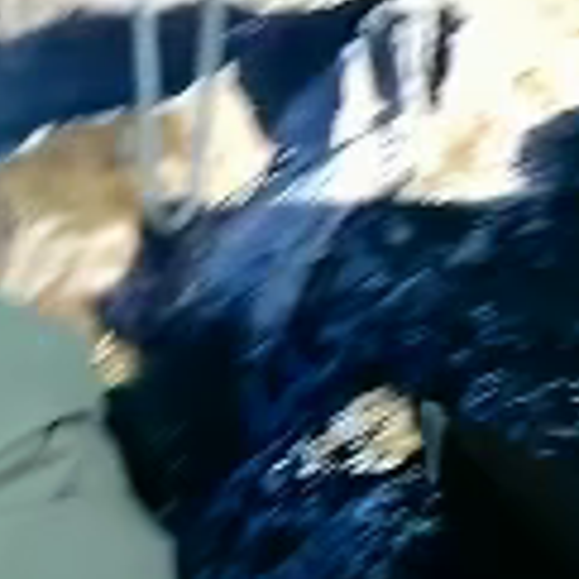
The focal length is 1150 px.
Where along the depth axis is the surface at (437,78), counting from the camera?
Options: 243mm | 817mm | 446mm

446mm

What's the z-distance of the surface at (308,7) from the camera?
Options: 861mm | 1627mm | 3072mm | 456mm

456mm

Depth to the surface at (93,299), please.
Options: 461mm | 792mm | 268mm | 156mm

461mm

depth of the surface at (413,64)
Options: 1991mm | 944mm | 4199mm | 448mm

448mm

